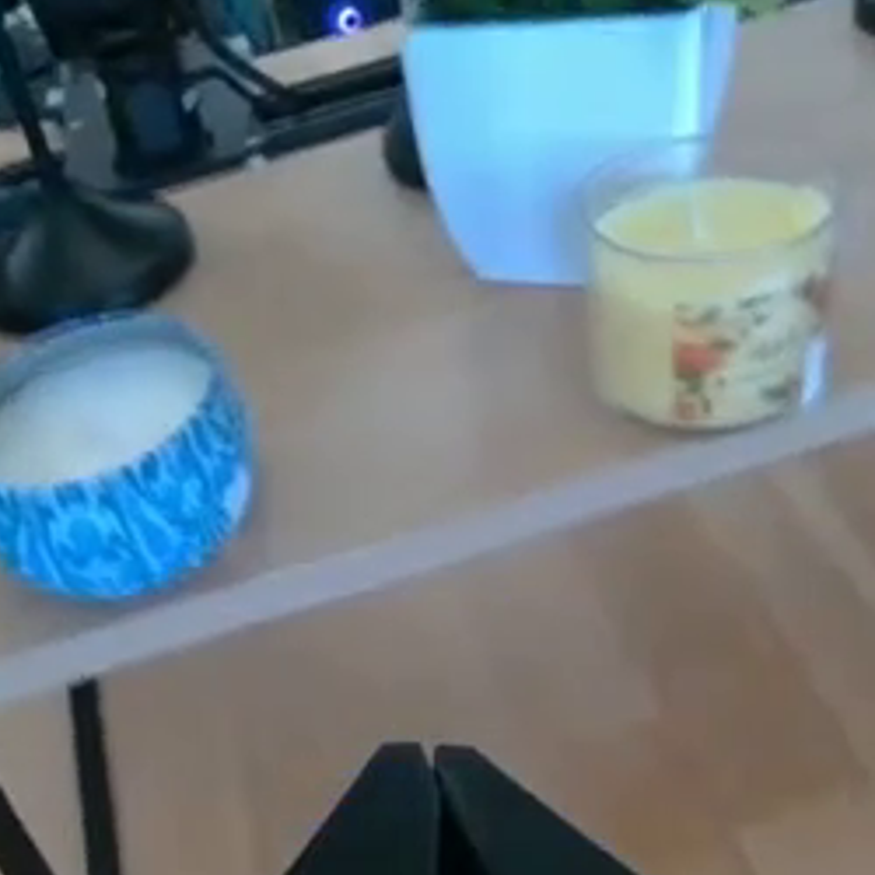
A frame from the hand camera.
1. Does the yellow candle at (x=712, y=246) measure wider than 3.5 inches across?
no
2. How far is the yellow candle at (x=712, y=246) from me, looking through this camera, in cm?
roughly 22.6 centimeters
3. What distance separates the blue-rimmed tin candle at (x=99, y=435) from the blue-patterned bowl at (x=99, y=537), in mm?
roughly 21 millimeters
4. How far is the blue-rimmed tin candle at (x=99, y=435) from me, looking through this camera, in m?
roughly 0.223 meters
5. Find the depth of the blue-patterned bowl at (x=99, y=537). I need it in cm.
roughly 21.8 centimeters
